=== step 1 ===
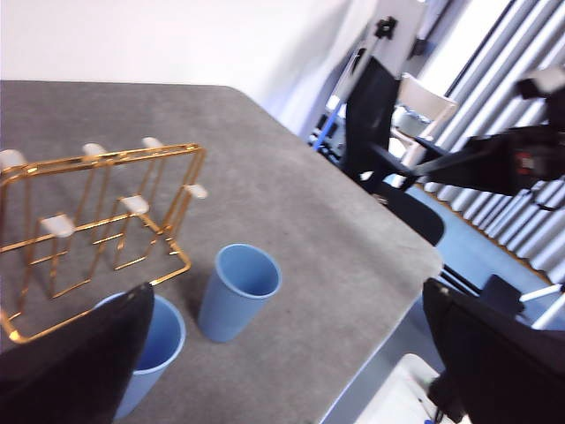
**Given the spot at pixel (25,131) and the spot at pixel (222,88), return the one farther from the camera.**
The spot at pixel (222,88).

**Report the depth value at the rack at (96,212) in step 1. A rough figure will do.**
23 inches.

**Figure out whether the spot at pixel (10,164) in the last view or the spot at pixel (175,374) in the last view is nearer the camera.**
The spot at pixel (10,164) in the last view.

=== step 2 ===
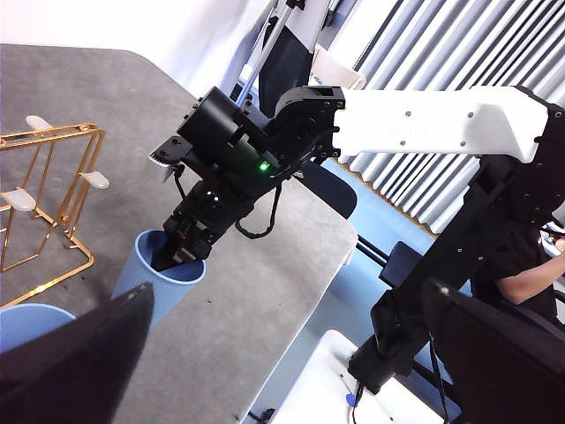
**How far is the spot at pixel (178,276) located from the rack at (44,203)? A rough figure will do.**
10 inches.

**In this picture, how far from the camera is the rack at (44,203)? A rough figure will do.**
22 inches.

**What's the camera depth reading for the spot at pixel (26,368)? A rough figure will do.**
3 inches.

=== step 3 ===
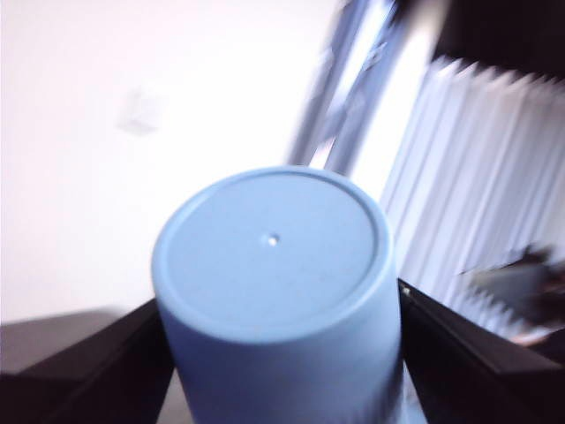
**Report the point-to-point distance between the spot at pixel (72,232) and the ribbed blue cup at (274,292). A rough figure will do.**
32 inches.

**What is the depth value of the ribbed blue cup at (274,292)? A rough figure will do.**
3 inches.

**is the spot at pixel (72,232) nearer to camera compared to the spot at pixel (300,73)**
Yes.

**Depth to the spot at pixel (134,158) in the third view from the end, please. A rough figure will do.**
16 inches.

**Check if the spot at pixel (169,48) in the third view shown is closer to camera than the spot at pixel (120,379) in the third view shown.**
No.

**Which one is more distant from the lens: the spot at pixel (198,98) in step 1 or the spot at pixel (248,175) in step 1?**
The spot at pixel (198,98) in step 1.

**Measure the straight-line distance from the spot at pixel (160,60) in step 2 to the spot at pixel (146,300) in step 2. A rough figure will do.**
47 inches.

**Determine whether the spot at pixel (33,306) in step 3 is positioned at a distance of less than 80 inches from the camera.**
Yes.

